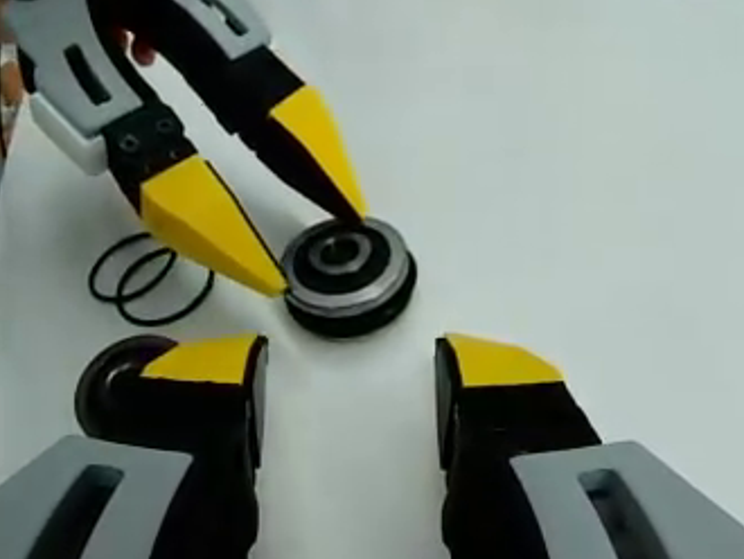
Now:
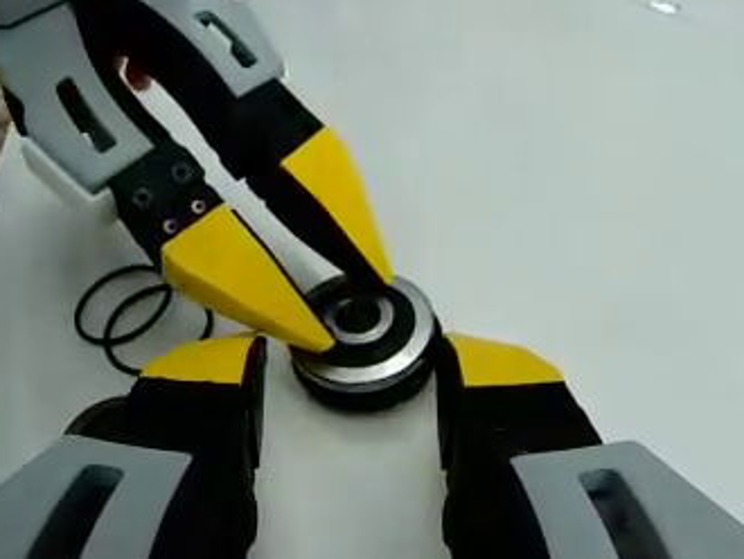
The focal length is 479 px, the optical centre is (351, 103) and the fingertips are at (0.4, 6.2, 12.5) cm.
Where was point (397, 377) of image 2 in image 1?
[374, 302]
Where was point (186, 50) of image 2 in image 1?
[186, 22]
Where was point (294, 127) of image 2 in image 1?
[279, 83]
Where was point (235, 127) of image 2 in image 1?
[229, 83]
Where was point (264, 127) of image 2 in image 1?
[255, 85]
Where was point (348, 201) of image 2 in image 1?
[328, 147]
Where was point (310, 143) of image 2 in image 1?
[293, 96]
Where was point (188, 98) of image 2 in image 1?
[186, 66]
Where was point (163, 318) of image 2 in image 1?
[168, 277]
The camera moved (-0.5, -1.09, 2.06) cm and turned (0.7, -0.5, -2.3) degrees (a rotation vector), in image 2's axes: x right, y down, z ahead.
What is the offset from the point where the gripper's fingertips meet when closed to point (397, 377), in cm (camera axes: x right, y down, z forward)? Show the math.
In image 1: (374, 302)
Lens distortion: too large to triangulate
Depth by eye ≈ 10.7 cm
Right of the camera ≈ 1.2 cm
Down from the camera ≈ 7.0 cm
Offset = (right, down, depth) − fingertips = (1.2, 7.0, 10.7) − (0.4, 6.2, 12.5) = (0.8, 0.8, -1.8) cm
Is that point where the fingertips would close? yes
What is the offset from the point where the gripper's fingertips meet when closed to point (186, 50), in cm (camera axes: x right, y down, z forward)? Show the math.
In image 1: (186, 22)
Lens distortion: too large to triangulate
Depth by eye ≈ 14.1 cm
Right of the camera ≈ -5.1 cm
Down from the camera ≈ -1.6 cm
Offset = (right, down, depth) − fingertips = (-5.1, -1.6, 14.1) − (0.4, 6.2, 12.5) = (-5.5, -7.8, 1.6) cm
Is that point where the fingertips would close? no
